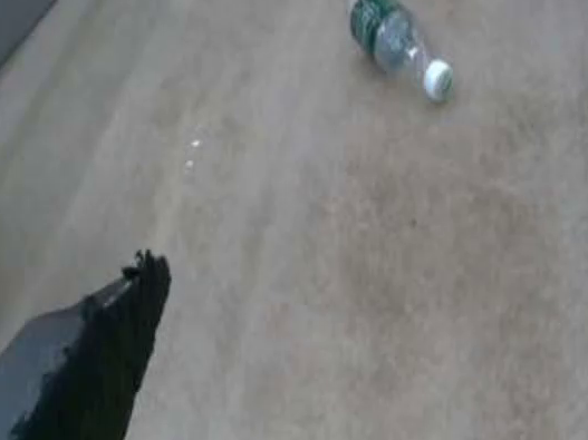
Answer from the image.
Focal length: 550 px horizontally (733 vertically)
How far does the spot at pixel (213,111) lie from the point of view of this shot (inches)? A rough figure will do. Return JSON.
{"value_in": 31}

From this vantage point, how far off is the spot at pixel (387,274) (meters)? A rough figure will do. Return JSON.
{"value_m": 0.52}

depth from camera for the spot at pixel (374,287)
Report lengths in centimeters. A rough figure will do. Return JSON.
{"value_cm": 52}

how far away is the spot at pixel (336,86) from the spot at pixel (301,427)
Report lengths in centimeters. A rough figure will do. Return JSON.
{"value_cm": 37}

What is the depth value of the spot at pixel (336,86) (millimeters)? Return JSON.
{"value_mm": 719}

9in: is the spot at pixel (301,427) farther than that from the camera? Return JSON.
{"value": true}

